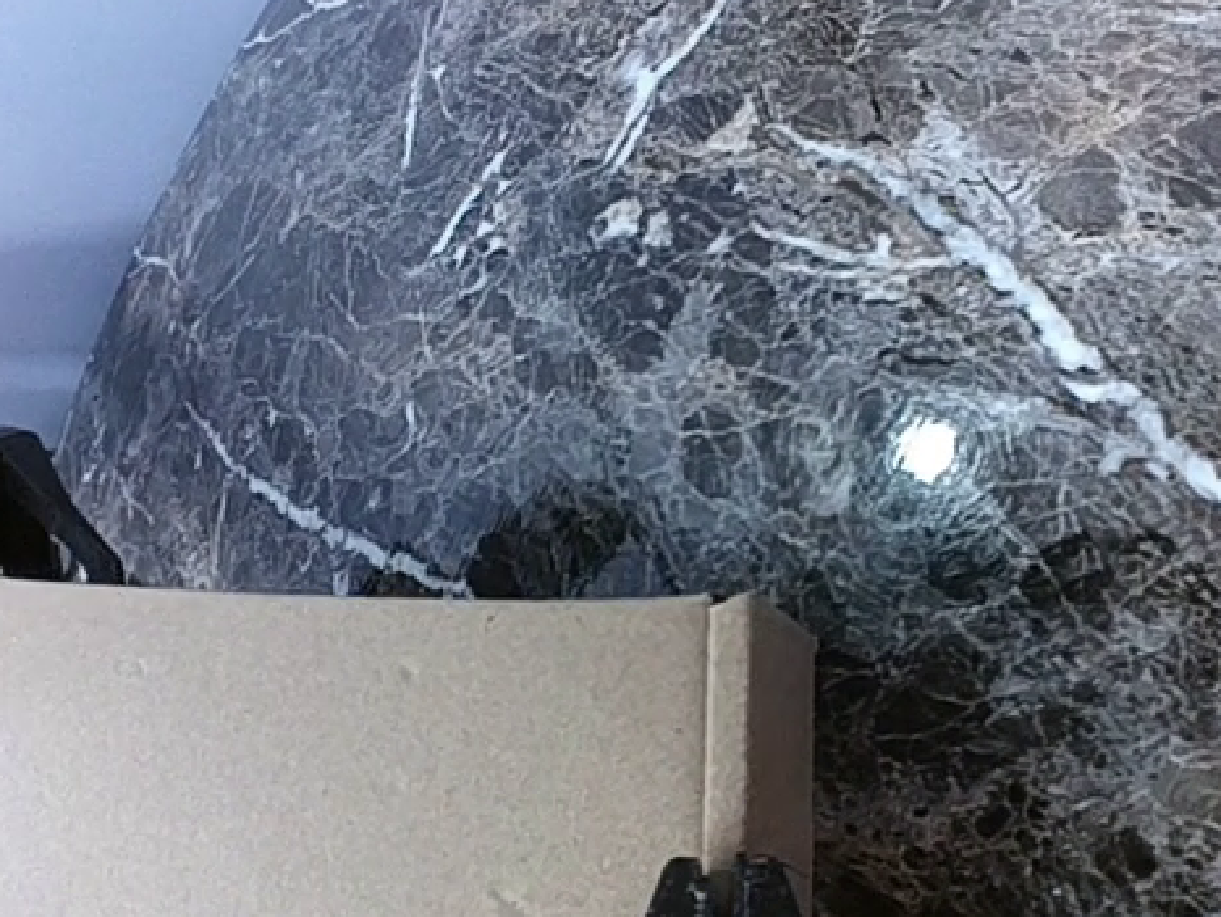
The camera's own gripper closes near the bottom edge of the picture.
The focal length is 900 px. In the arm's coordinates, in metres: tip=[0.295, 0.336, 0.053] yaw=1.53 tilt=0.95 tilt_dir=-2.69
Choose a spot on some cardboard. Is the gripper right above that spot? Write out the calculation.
Cardboard: at (242, 829)
Where the gripper would land: (890, 852)
Error right in the image ≈ -0.069 m
Error up in the image ≈ 0.001 m
Image right, in the arm's axes = (cos(yaw), sin(yaw)) = (cos(1.53), sin(1.53)) = (0.041, 0.999)
Image up, in the arm's axes = (-sin(yaw), cos(yaw)) = (-0.999, 0.041)
Move = error right * image right + error up * image up = -0.069 * (0.041, 0.999) + 0.001 * (-0.999, 0.041) = (-0.004, -0.069) m
Target = tip + move = (0.295, 0.336) + (-0.004, -0.069) = (0.291, 0.267) m
Length of the move = sqrt((-0.004)^2 + (-0.069)^2) = 0.069 m
Lined up (within 0.02 m)? 0.069 >= 0.02, so no
